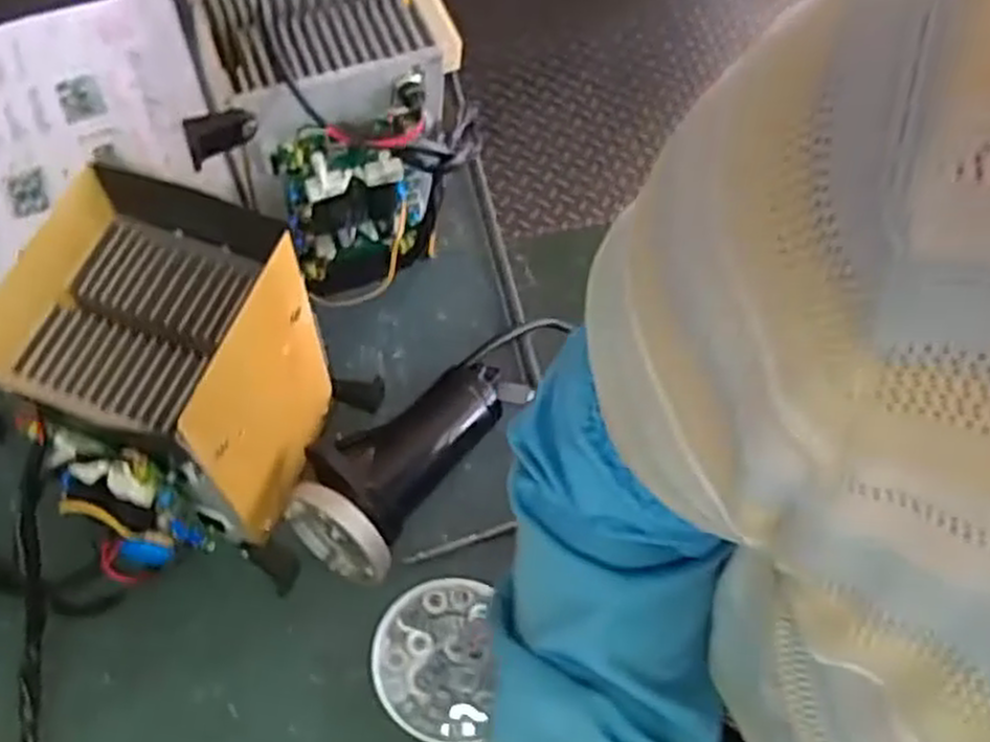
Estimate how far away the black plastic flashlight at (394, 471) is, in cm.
54.0
